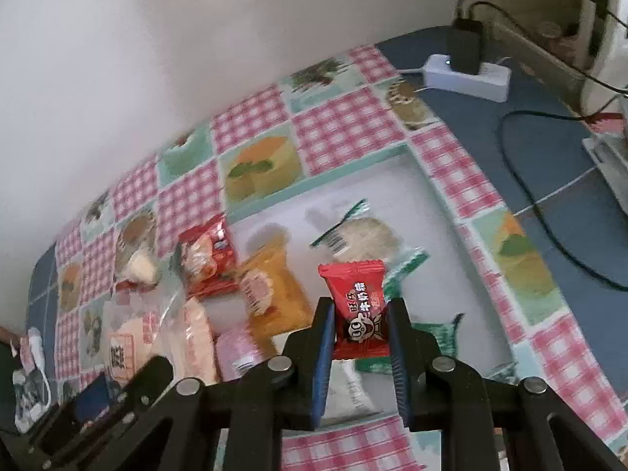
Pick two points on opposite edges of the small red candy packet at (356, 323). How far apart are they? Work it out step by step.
True size ≈ 3.9 cm
Edges: (351, 262), (359, 358)
Size in pixels = √((359 - 351)² + (358 - 262)²) = 96 px
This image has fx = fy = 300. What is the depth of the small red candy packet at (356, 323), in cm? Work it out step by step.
Distance from the camera = focal length · true size / size in pixels = 300 · 3.9 / 96 = 12.2 cm
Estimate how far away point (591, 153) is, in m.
0.270
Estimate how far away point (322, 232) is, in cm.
30.8
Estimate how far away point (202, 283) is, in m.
0.291
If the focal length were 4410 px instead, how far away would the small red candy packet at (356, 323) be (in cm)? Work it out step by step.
Distance from the camera = focal length · true size / size in pixels = 4410 · 3.9 / 96 = 179.2 cm
